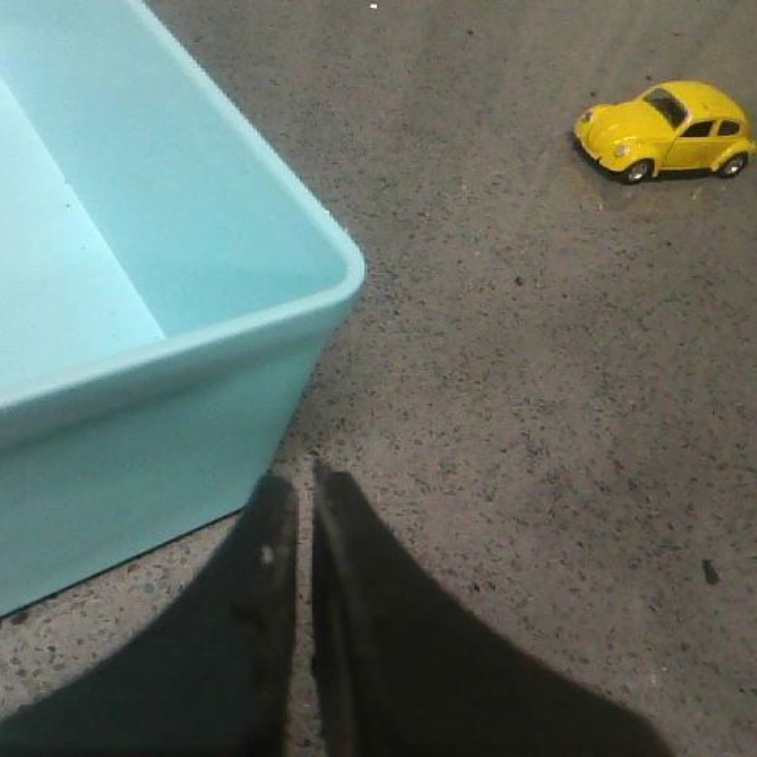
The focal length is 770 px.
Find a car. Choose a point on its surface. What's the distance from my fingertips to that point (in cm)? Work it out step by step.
Where the fingertips would meet: pixel (302, 567), depth ≈ 11.6 cm
Car: pixel (680, 125), depth ≈ 41.3 cm
Forward = object depth − fingertip depth = 41.3 − 11.6 = 29.7 cm
Right of the fingertips ≈ 19.8 cm
Down from the fingertips ≈ -15.0 cm
Straight-line distance = √(forward² + right² + down²) = √(29.7² + 19.8² + (-15.0)²) = 38.7 cm
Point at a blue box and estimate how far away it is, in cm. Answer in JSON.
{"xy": [74, 292], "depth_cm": 28.4}
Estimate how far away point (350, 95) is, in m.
0.428
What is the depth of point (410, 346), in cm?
30.8
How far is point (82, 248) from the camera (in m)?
0.299
